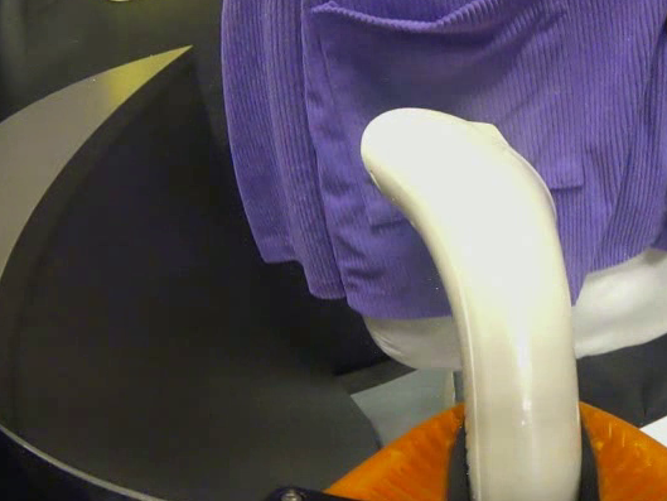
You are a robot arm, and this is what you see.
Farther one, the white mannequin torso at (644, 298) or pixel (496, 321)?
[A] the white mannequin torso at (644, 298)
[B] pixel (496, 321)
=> A
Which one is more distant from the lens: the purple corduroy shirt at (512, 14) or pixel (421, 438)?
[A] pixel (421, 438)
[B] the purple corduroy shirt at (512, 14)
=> B
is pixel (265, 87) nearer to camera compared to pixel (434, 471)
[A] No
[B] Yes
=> A
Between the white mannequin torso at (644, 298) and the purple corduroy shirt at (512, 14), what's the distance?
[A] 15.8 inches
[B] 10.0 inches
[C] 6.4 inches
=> B
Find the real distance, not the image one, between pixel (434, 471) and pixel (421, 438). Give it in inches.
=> 0.7 inches
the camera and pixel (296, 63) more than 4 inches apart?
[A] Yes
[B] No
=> A
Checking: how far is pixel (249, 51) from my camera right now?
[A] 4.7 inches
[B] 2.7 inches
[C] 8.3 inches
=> C
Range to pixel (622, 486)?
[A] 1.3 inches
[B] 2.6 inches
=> B
